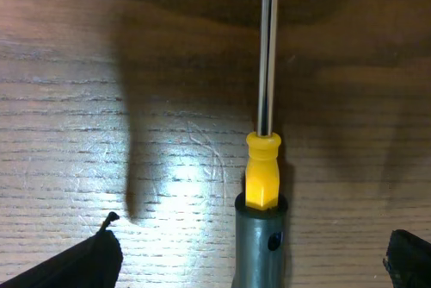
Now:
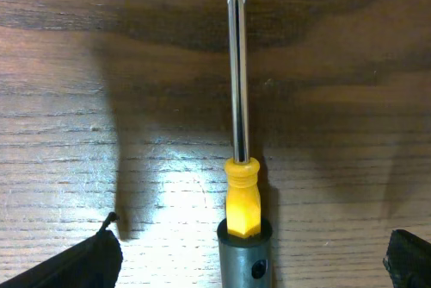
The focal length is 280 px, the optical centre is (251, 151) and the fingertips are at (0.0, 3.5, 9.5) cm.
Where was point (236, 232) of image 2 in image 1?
[254, 204]
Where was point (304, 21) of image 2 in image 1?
out of view
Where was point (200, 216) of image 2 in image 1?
[216, 190]
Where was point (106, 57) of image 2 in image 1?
[135, 26]
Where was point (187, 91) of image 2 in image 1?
[213, 64]
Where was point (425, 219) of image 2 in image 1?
[430, 201]
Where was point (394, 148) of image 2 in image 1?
[406, 130]
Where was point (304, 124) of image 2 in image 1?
[323, 103]
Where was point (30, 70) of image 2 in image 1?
[58, 35]
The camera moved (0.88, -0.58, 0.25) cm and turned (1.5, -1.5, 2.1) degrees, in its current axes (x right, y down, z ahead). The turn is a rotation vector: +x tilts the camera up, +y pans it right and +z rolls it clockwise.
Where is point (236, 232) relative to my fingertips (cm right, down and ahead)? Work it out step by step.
Same point in image 1: (254, 204)
Lens distortion: small
Corrected for the turn = (254, 204) rotated by (-1.5, 1.5, -2.1) degrees = (263, 211)
Disparity in x = 263 - 236 = 27 px
Pixels from centre = 263 - 251 = 12 px
Depth = (focal length × move right - pixels from centre × move ahead) / disparity = (280 × 0.88 - 12 × 0.25) / 27 = (246.4 - 3) / 27 = 243.4 / 27 = 9.0 cm
Right of the camera = (x - centre x) × depth / focal length = (236 - 251) × 9.0 / 280 = -0.5 cm
Down from the camera = (y - centre y) × depth / focal length = (232 - 151) × 9.0 / 280 = 2.6 cm
Offset = (right, down, depth) - fingertips = (-0.5, 2.6, 9.0) - (0.0, 3.5, 9.5) = (-0.5, -0.9, -0.5) cm
If I closed now, would that point be between the fingertips? yes
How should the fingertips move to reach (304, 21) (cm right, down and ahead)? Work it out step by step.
Same point in image 1: out of view, so can't triangulate
Depth by eye ≈ 7.6 cm
Right of the camera = (x - centre x) × depth / focal length = (304 - 251) × 7.6 / 280 = 1.4 cm
Down from the camera = (y - centre y) × depth / focal length = (21 - 151) × 7.6 / 280 = -3.5 cm
Offset = (right, down, depth) - fingertips = (1.4, -3.5, 7.6) - (0.0, 3.5, 9.5) = (1.4, -7.0, -1.9) cm
If I closed now, would that point be between the fingertips? no
